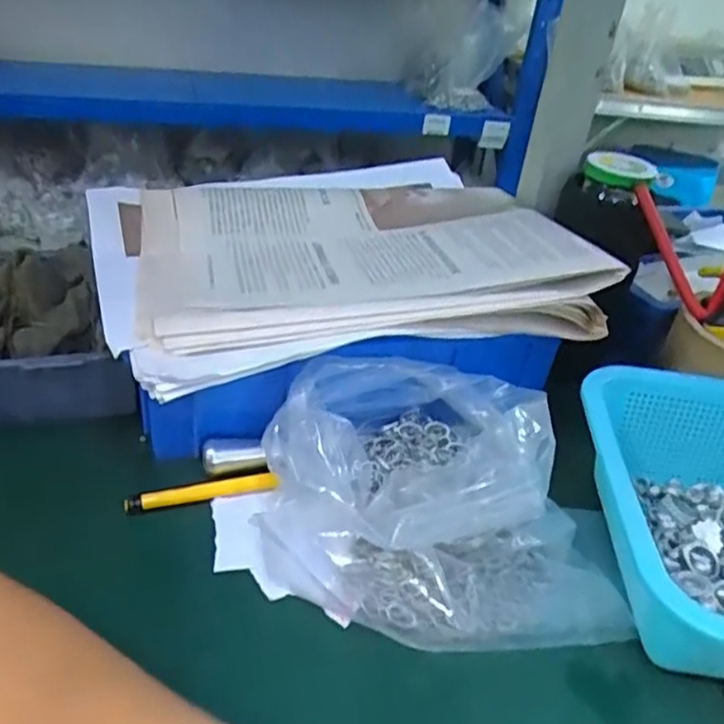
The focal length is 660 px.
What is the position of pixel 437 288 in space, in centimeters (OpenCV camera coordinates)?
(4.3, -4.2, 37.4)

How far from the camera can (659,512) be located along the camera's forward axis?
0.402 meters

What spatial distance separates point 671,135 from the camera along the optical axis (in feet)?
6.612

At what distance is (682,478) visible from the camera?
0.425m

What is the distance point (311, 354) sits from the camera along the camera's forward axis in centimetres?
34.7

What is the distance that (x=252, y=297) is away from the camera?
0.356 metres

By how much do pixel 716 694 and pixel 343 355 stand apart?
0.818 ft

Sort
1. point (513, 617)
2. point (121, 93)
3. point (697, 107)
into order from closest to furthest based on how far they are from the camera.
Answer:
1. point (513, 617)
2. point (697, 107)
3. point (121, 93)

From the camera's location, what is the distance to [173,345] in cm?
33.6

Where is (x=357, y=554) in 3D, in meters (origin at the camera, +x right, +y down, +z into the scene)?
(-0.002, 0.103, 0.354)

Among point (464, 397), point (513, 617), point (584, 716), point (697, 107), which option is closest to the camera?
point (584, 716)

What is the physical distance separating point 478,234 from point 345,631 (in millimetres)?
265

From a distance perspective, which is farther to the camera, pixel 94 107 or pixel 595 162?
pixel 94 107

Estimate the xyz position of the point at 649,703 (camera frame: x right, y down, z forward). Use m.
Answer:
(0.137, 0.163, 0.313)

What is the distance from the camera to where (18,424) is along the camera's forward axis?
0.429 m

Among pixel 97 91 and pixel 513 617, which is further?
pixel 97 91

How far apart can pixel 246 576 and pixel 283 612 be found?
27 millimetres

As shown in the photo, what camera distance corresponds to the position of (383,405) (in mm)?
401

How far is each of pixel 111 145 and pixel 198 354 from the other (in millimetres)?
2351

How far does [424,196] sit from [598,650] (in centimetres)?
33.2

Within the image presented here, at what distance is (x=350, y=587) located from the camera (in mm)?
341

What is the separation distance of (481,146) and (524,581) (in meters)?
1.528

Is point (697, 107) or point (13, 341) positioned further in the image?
point (697, 107)
